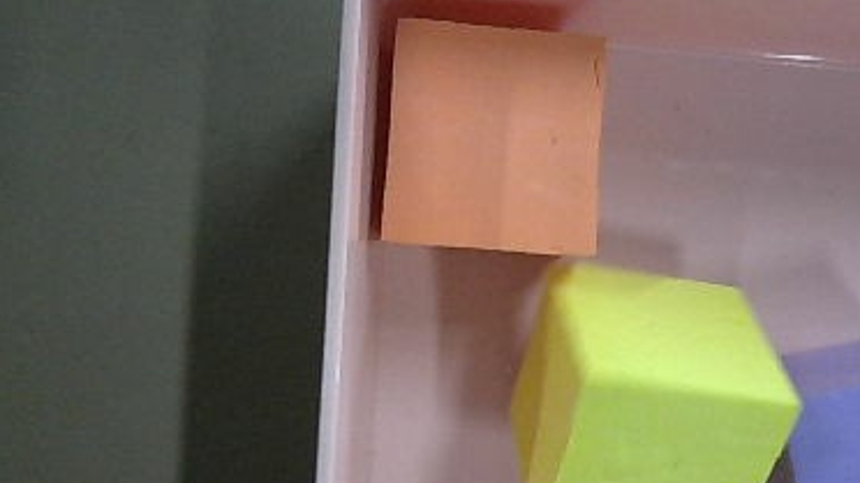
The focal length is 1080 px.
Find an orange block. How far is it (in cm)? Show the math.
Location: (493, 107)
Endpoints: (487, 249), (504, 28)
Size in pixels = √((504 − 487)² + (249 − 28)²) = 222 px
Actual size ≈ 6.3 cm
Depth = focal length × actual size ÷ size in pixels = 1080 × 6.3 ÷ 222 = 30.6 cm
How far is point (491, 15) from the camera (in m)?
0.339
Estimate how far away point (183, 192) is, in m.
0.351
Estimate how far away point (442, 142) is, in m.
0.302
